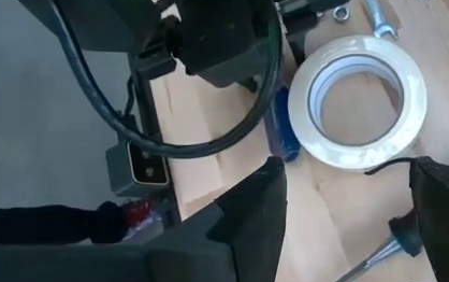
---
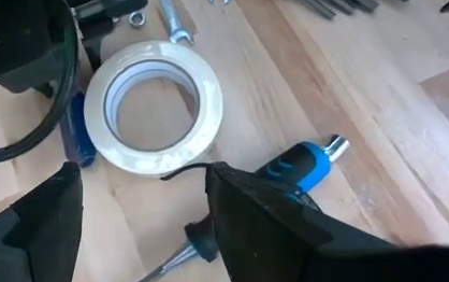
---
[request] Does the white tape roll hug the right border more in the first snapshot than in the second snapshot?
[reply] yes
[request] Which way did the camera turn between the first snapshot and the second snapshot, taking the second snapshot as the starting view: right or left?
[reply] left
